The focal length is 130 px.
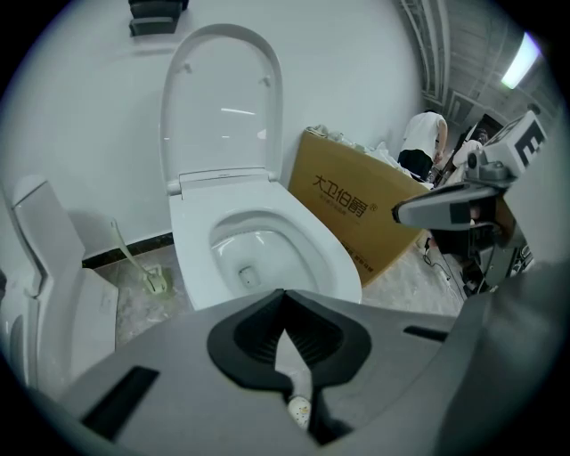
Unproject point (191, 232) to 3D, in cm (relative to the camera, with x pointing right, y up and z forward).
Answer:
(-19.3, -1.5, 24.7)

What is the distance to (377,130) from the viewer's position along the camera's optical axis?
1158 millimetres

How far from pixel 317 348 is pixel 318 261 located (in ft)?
0.89

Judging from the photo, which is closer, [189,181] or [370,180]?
[189,181]

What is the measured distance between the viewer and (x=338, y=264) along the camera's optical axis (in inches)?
11.37

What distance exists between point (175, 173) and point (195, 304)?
1.197 ft

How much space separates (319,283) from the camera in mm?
328

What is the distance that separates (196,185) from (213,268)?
27.2 centimetres

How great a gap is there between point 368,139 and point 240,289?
176.0 cm

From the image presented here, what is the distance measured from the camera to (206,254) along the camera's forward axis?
0.739 feet

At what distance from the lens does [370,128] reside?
3.542ft

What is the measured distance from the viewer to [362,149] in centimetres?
69.8

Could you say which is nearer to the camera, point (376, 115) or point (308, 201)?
point (308, 201)

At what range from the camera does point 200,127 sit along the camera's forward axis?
0.30 metres

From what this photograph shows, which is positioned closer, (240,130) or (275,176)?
(240,130)

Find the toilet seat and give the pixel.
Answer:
(223,97)

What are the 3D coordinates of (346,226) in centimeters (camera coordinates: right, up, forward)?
(33.1, -0.6, 66.6)

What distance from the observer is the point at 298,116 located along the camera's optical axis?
2.131 feet
